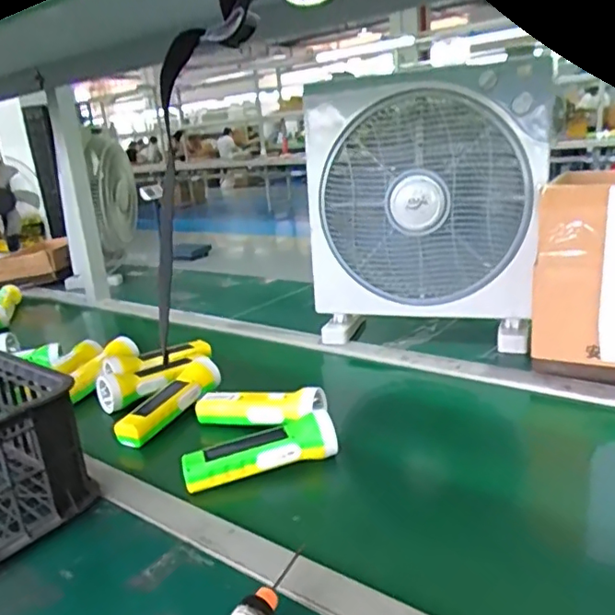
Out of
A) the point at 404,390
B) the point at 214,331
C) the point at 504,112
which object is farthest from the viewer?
the point at 214,331

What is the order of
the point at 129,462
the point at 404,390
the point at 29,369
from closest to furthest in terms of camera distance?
the point at 29,369
the point at 129,462
the point at 404,390

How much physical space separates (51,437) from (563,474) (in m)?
0.68

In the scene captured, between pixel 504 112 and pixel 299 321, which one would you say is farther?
pixel 299 321

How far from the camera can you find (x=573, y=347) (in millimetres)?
768

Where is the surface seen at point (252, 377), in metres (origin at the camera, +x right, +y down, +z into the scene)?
(-0.111, 0.143, 1.173)

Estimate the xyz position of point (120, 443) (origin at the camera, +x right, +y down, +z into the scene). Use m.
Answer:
(-0.240, 0.174, 0.741)

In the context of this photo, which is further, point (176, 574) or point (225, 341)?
point (225, 341)

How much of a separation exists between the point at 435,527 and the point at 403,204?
558 mm

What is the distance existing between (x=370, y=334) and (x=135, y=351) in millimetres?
432

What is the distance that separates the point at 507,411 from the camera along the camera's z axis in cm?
84.4

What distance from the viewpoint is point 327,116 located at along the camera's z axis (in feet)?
3.06

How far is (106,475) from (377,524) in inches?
22.04

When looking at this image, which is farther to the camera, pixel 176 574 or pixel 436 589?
pixel 436 589

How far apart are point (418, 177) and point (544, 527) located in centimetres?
56.3

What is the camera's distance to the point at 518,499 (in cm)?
90.5

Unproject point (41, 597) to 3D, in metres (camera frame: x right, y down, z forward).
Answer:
(-0.223, 0.244, 0.486)

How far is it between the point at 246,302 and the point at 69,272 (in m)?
0.52

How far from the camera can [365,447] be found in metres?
1.05

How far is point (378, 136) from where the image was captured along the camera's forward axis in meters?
0.91

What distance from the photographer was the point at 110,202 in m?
1.60

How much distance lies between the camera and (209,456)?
640 mm

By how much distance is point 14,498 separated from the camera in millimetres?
603
